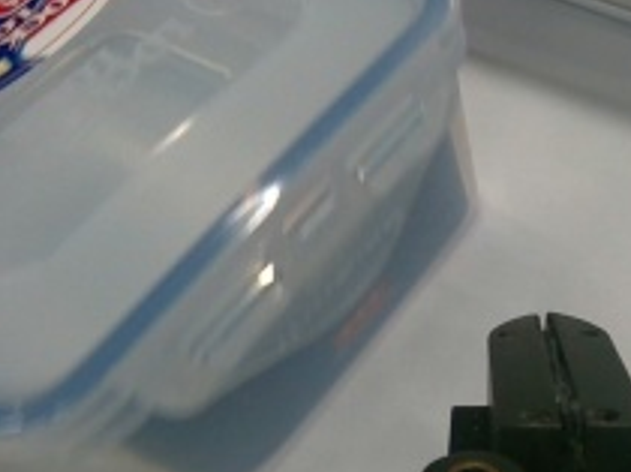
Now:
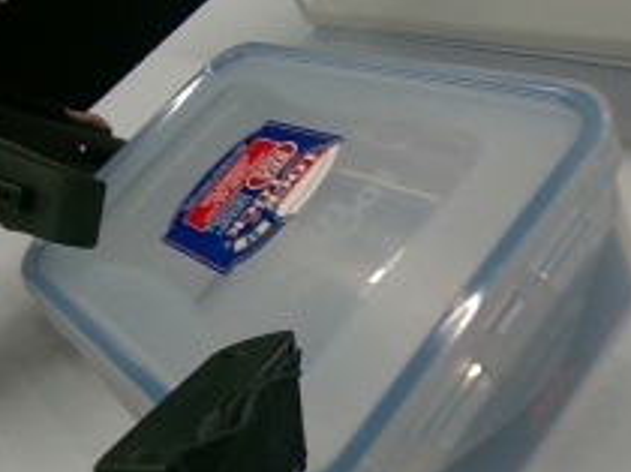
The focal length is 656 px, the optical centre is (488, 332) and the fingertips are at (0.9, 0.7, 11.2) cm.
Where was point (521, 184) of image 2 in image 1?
[345, 62]
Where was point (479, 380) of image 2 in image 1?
[272, 288]
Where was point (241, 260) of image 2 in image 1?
out of view
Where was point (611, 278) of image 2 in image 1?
[440, 193]
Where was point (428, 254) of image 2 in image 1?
[221, 129]
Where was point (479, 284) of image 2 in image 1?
[281, 172]
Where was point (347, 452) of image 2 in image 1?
[90, 362]
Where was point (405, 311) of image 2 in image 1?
[184, 194]
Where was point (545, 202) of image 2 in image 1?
[371, 86]
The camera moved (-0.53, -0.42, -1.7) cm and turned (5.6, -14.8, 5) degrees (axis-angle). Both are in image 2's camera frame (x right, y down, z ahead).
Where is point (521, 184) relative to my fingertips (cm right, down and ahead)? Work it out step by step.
Same point in image 1: (345, 62)
Lens distortion: small
Without the rotation = (345, 62) rotated by (-5.6, 14.8, -5) degrees = (500, 146)
Disparity in y = 146 - 184 = -38 px
Pixels from centre = 146 - 332 = -186 px
Depth = (focal length * move down - pixels from centre * move ahead) / disparity = (656 * (-0.42) - (-186) * (-1.7)) / (-38) = (-275.52 - 316.2) / (-38) = -591.72 / (-38) = 15.6 cm
Right of the camera = (x - centre x) * depth / focal length = (521 - 488) * 15.6 / 656 = 0.8 cm
Down from the camera = (y - centre y) * depth / focal length = (184 - 332) * 15.6 / 656 = -3.5 cm
Offset = (right, down, depth) - fingertips = (0.8, -3.5, 15.6) - (0.9, 0.7, 11.2) = (-0.1, -4.2, 4.4) cm
Is that point where the fingertips would close? no
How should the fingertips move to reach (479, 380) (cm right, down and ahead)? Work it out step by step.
Same point in image 1: (272, 288)
Lens distortion: small
Without the rotation = (272, 288) rotated by (-5.6, 14.8, -5) degrees = (449, 364)
Disparity in x = 449 - 479 = -30 px
Pixels from centre = 449 - 488 = -39 px
Depth = (focal length * move right - pixels from centre * move ahead) / disparity = (656 * (-0.53) - (-39) * (-1.7)) / (-30) = (-347.68 - 66.3) / (-30) = -413.98 / (-30) = 13.8 cm
Right of the camera = (x - centre x) * depth / focal length = (479 - 488) * 13.8 / 656 = -0.2 cm
Down from the camera = (y - centre y) * depth / focal length = (380 - 332) * 13.8 / 656 = 1.0 cm
Offset = (right, down, depth) - fingertips = (-0.2, 1.0, 13.8) - (0.9, 0.7, 11.2) = (-1.1, 0.3, 2.6) cm
Is that point where the fingertips would close? no
